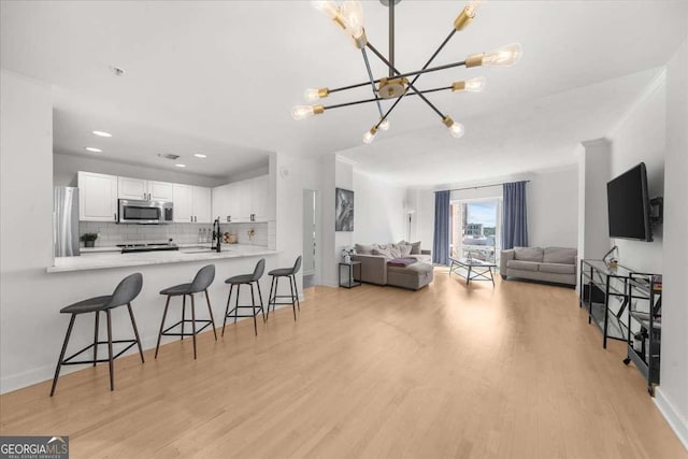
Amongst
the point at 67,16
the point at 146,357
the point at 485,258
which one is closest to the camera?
the point at 67,16

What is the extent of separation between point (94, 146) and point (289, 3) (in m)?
4.15

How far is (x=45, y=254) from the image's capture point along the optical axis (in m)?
2.16

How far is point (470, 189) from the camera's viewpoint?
7805 mm

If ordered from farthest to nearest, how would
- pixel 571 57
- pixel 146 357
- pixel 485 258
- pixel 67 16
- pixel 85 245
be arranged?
pixel 485 258 → pixel 85 245 → pixel 146 357 → pixel 571 57 → pixel 67 16

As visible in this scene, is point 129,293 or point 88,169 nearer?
point 129,293

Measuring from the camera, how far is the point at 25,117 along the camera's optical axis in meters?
2.08

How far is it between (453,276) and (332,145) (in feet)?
15.7

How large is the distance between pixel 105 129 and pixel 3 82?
46.7 inches

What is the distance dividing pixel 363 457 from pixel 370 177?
6598 millimetres

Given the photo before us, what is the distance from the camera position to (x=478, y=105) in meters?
2.67

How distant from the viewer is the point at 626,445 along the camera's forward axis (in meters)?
1.50

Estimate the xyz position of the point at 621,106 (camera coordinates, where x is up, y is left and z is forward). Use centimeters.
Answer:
(147, -334, 303)

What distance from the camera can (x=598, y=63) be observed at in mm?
1991

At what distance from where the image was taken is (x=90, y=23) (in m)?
1.54

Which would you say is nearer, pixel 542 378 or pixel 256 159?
pixel 542 378

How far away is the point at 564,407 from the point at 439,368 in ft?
2.87

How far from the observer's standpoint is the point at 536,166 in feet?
19.8

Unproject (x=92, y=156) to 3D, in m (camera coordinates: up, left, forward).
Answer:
(1.24, 4.27, 4.29)

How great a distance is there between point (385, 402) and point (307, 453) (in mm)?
663

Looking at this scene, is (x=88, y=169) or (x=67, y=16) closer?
(x=67, y=16)

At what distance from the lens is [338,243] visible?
541 cm

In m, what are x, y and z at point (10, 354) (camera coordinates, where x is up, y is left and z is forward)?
(-0.99, 2.65, 2.00)
